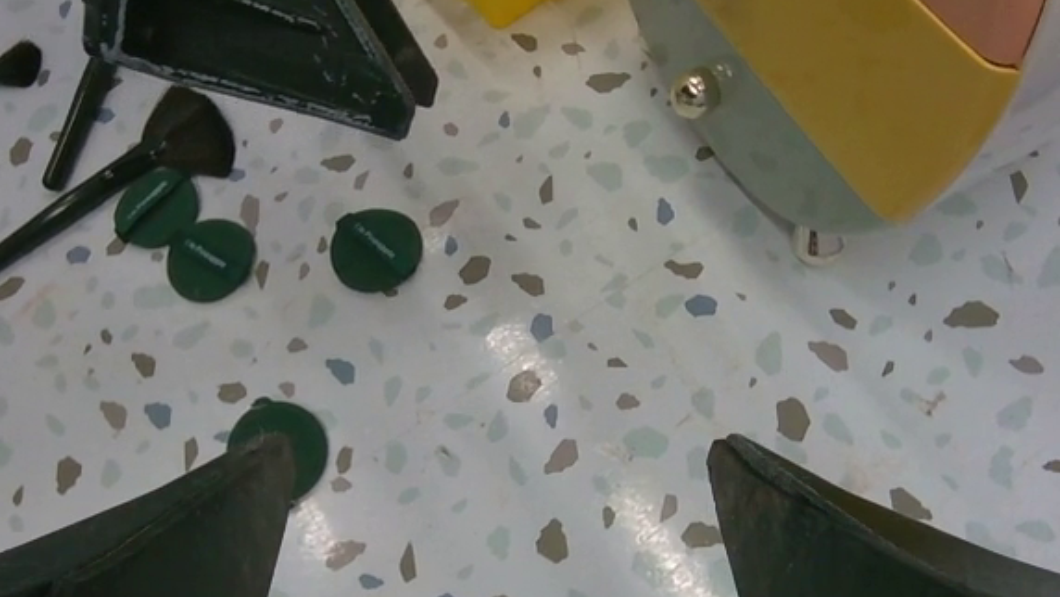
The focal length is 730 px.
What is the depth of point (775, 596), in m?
0.115
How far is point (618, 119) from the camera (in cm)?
41.2
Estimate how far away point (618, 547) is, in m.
0.338
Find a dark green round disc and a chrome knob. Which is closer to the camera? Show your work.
Dark green round disc: pixel (375, 253), depth ≈ 39.5 cm
Chrome knob: pixel (697, 89), depth ≈ 33.6 cm
Compare the depths: 33.6 < 39.5
Closer: chrome knob
